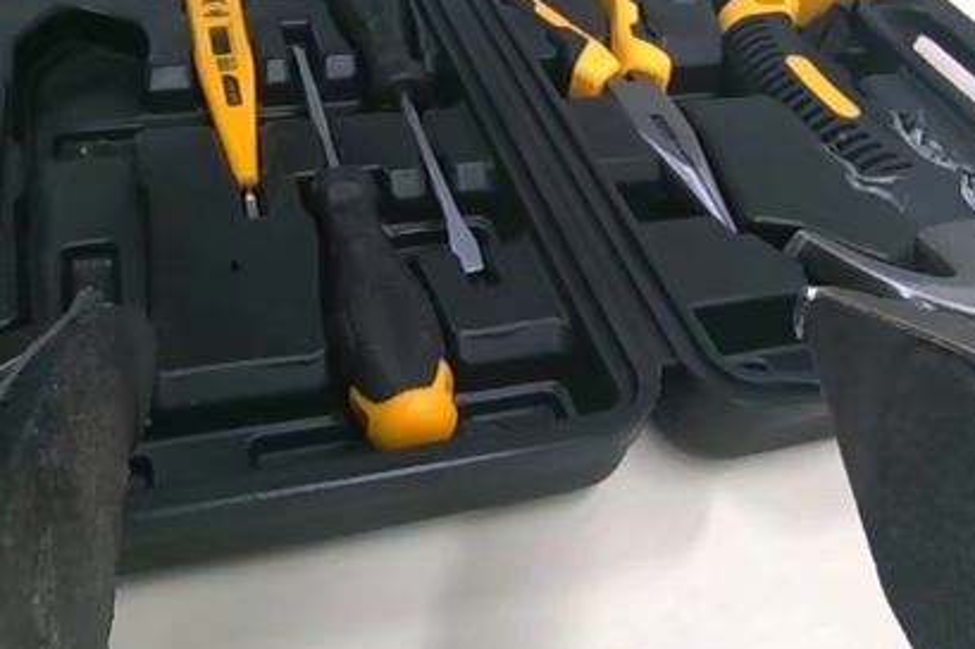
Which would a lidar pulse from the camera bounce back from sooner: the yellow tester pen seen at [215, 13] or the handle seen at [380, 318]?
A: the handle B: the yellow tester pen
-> A: the handle
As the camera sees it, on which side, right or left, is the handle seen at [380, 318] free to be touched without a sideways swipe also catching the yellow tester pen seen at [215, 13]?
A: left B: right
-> B: right
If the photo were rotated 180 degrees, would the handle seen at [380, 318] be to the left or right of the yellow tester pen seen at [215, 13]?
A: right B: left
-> B: left
